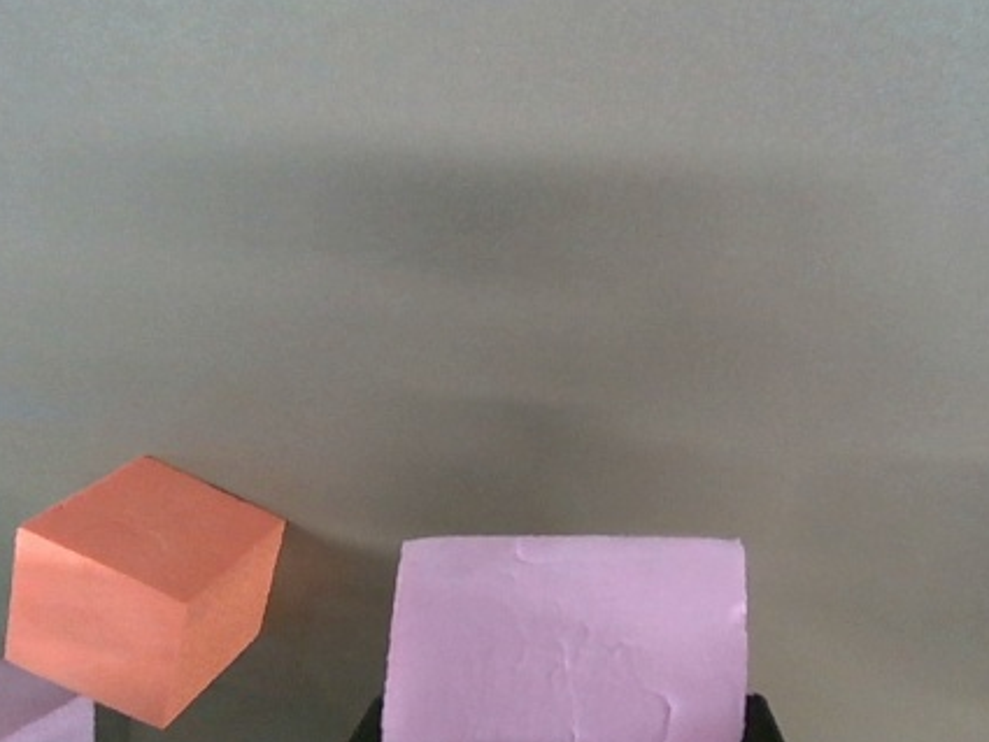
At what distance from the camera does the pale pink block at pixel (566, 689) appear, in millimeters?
139 millimeters
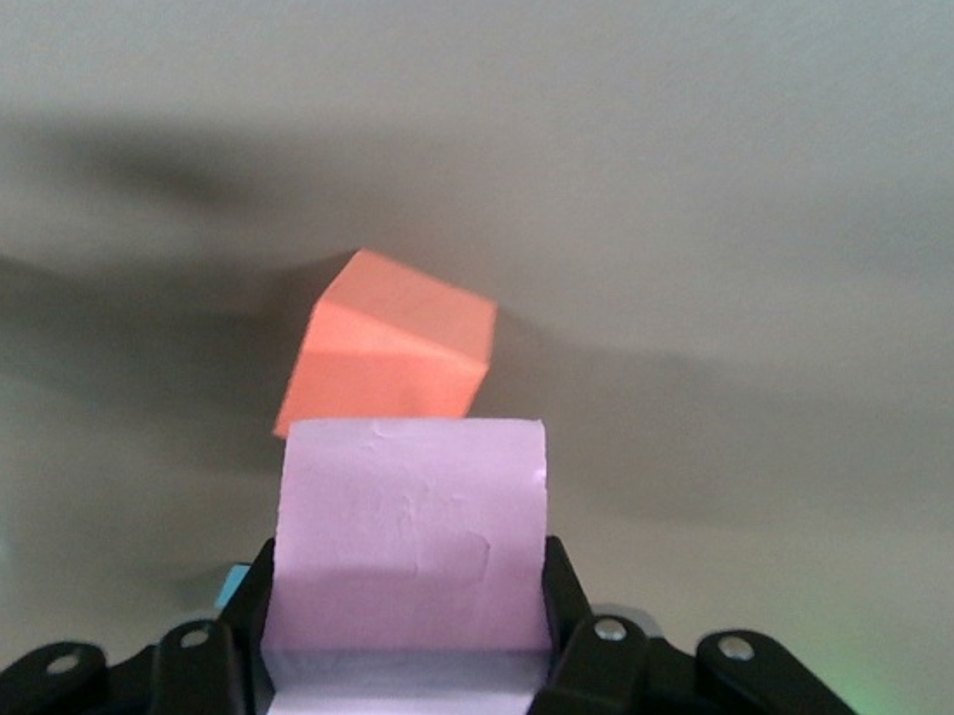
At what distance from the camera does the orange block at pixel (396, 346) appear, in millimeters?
225 millimeters
